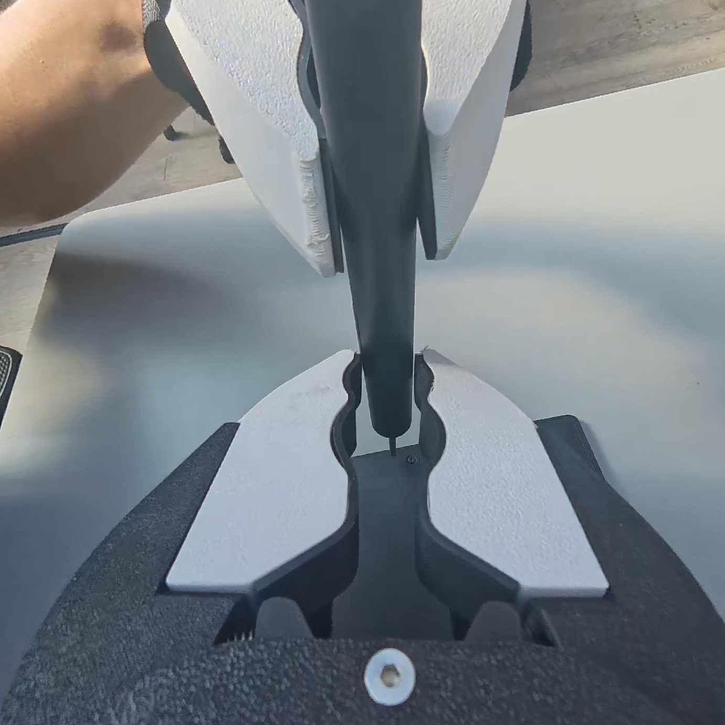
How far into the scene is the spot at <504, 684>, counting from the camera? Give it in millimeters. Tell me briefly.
46 mm.
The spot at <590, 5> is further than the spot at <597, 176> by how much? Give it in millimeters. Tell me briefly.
Just about 1760 mm.
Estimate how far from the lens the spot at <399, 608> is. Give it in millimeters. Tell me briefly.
I'd say 173 mm.
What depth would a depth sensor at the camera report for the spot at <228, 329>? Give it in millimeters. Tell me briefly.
Looks like 294 mm.
